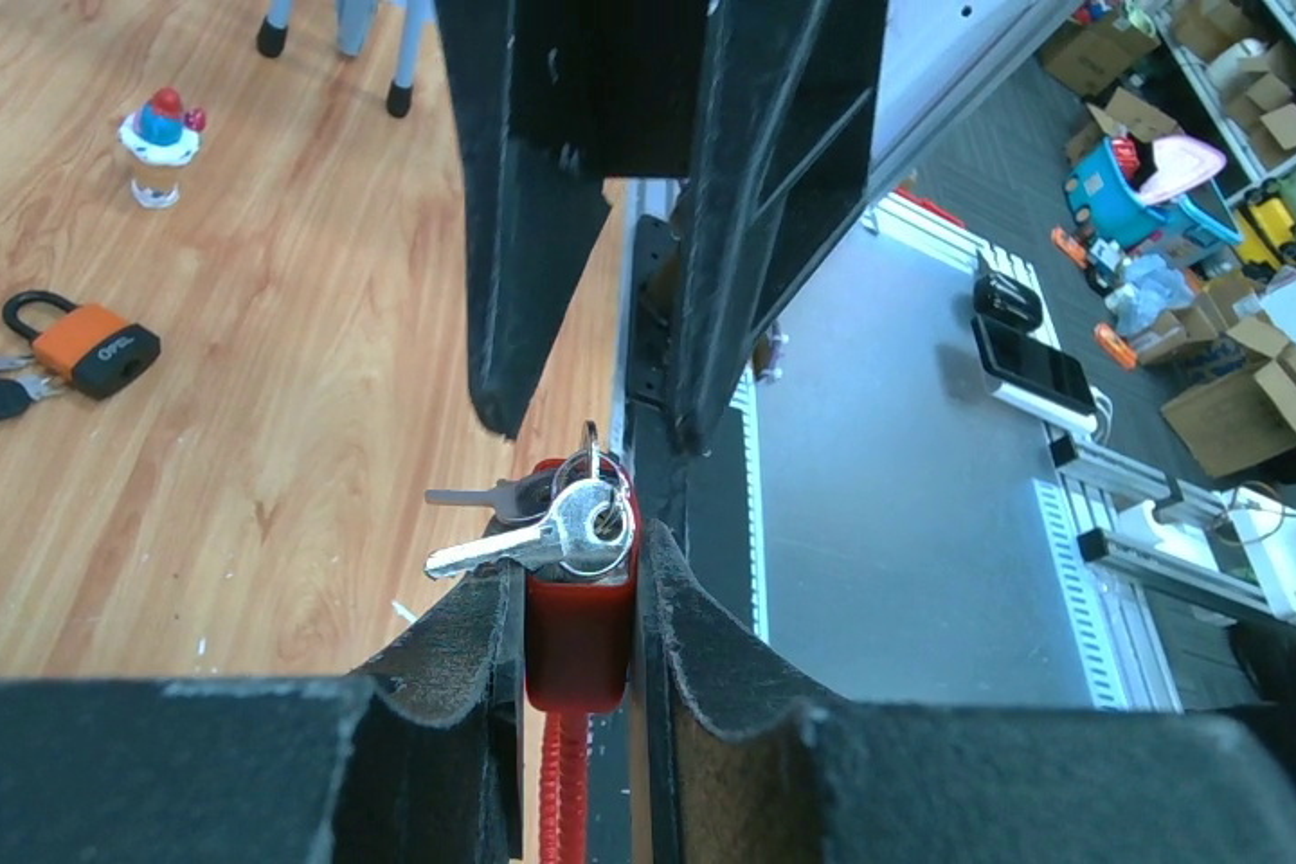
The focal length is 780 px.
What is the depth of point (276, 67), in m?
0.591
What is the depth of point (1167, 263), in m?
3.140
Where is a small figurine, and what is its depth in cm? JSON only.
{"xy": [162, 130], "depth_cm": 44.3}
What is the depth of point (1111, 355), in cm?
290.1
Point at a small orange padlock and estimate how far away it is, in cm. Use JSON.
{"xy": [94, 350], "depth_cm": 40.4}
